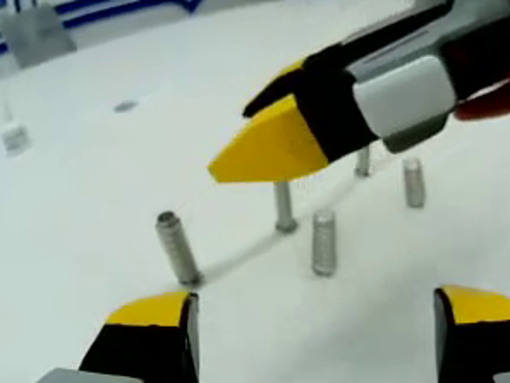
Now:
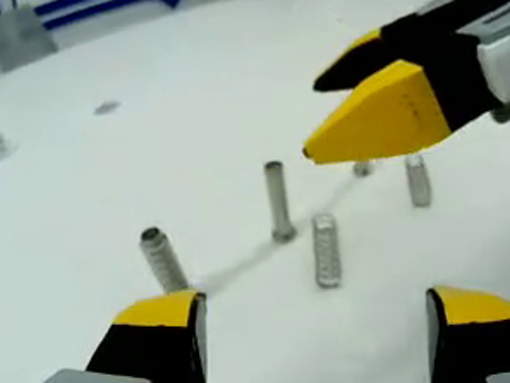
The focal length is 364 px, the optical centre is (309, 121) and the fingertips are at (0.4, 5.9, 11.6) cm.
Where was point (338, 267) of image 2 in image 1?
[335, 258]
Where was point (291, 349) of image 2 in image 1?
[286, 329]
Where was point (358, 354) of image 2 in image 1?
[348, 337]
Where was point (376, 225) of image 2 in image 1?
[372, 222]
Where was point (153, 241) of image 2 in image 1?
[168, 223]
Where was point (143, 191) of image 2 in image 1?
[153, 187]
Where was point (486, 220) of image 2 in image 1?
[476, 222]
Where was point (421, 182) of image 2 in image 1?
[416, 186]
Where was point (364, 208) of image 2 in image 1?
[362, 207]
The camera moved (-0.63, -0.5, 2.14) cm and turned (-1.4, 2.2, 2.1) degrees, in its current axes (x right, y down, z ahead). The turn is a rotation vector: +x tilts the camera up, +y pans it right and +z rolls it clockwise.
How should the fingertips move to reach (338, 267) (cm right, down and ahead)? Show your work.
Same point in image 1: (335, 258)
Lens distortion: too large to triangulate
Estimated depth ≈ 20.7 cm
Right of the camera ≈ 1.8 cm
Down from the camera ≈ 8.8 cm
Offset = (right, down, depth) − fingertips = (1.8, 8.8, 20.7) − (0.4, 5.9, 11.6) = (1.4, 2.9, 9.1) cm
Between the fingers? no
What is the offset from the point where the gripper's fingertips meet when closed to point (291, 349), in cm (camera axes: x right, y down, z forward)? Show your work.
Same point in image 1: (286, 329)
Lens distortion: too large to triangulate
Estimated depth ≈ 16.2 cm
Right of the camera ≈ -0.9 cm
Down from the camera ≈ 11.8 cm
Offset = (right, down, depth) − fingertips = (-0.9, 11.8, 16.2) − (0.4, 5.9, 11.6) = (-1.3, 5.9, 4.6) cm
Between the fingers? no
